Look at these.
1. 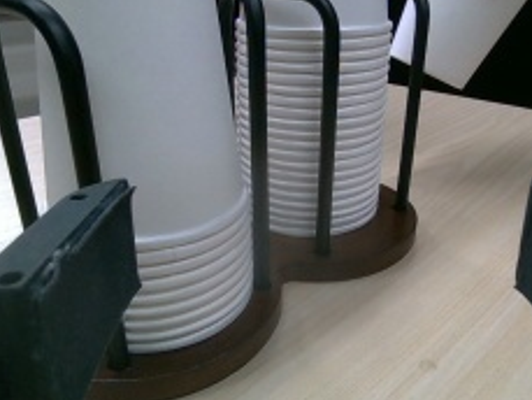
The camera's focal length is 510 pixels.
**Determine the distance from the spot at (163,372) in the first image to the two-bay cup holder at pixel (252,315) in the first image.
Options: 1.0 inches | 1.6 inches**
1.6 inches

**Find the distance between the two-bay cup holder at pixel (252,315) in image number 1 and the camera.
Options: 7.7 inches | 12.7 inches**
7.7 inches

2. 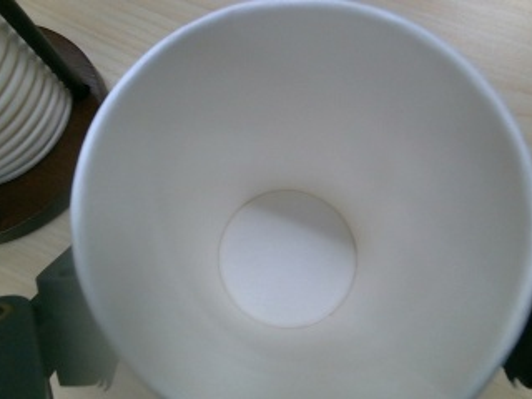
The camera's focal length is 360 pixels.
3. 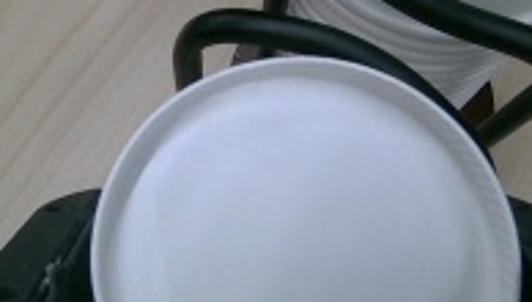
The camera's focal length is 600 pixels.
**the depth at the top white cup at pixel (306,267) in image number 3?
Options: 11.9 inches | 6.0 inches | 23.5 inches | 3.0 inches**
3.0 inches

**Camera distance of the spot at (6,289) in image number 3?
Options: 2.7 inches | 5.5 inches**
2.7 inches

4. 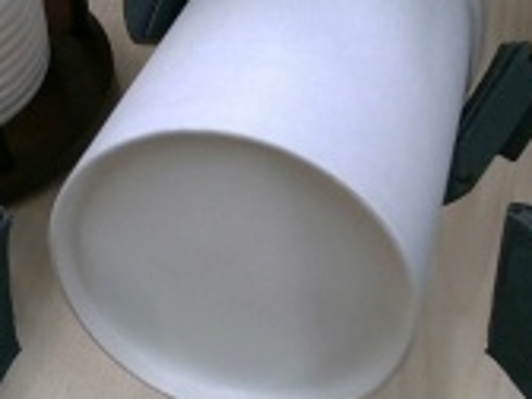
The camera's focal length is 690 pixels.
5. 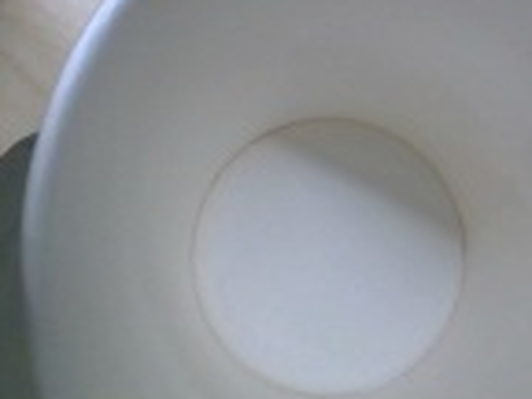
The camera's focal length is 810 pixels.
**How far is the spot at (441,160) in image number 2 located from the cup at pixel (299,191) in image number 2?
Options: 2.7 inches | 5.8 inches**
2.7 inches

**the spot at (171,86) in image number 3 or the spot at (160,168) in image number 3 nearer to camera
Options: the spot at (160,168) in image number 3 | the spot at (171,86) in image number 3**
the spot at (160,168) in image number 3

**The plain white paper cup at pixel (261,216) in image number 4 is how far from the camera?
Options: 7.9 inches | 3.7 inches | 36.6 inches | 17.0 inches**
3.7 inches

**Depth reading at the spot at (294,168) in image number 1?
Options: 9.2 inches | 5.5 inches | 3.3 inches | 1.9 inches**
9.2 inches

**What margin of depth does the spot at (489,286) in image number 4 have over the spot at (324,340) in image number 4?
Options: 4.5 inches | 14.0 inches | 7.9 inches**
4.5 inches

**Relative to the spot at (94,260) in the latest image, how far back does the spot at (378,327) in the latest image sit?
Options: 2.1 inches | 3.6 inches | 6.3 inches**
2.1 inches

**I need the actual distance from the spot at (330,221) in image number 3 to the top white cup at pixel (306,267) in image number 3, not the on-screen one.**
0.3 inches

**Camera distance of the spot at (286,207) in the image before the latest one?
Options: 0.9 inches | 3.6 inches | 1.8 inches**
3.6 inches

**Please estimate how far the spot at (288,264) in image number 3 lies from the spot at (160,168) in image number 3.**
0.9 inches

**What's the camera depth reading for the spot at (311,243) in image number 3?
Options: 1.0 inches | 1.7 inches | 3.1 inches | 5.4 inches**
3.1 inches

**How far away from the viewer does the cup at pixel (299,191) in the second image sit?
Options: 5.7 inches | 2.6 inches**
5.7 inches

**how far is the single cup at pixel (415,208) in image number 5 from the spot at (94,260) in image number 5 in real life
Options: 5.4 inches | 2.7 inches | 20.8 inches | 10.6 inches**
2.7 inches

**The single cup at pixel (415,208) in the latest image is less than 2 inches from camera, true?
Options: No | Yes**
No

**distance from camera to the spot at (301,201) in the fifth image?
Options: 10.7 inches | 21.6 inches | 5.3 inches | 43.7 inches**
5.3 inches

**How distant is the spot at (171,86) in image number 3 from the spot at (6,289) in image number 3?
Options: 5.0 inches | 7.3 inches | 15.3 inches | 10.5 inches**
7.3 inches

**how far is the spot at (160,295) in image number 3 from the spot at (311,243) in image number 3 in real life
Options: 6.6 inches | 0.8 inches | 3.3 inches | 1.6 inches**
0.8 inches

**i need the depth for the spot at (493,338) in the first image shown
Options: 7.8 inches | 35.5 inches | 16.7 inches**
7.8 inches

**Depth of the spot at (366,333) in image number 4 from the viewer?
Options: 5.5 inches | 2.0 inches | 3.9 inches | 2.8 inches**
3.9 inches

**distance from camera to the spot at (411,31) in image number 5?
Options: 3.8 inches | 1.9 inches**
3.8 inches

